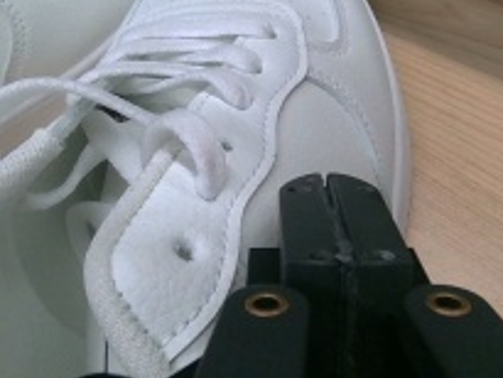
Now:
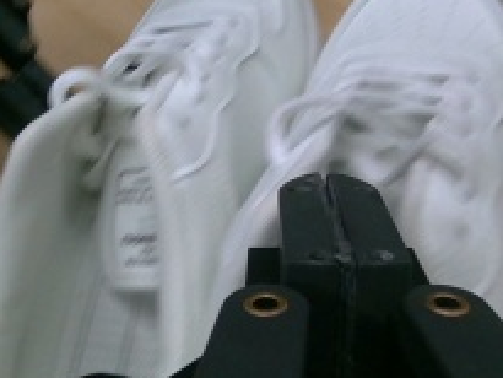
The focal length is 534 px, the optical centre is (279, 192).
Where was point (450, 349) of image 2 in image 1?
on the gripper
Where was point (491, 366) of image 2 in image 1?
on the gripper
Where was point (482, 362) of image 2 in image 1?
on the gripper
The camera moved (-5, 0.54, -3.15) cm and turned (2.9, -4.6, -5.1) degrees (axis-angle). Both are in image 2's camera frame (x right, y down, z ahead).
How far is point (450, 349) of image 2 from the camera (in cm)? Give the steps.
Same point in image 1: it moves with the camera, so can't triangulate
Depth by eye ≈ 6.4 cm
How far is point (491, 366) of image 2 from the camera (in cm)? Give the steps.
Same point in image 1: it moves with the camera, so can't triangulate
Depth by eye ≈ 6.1 cm
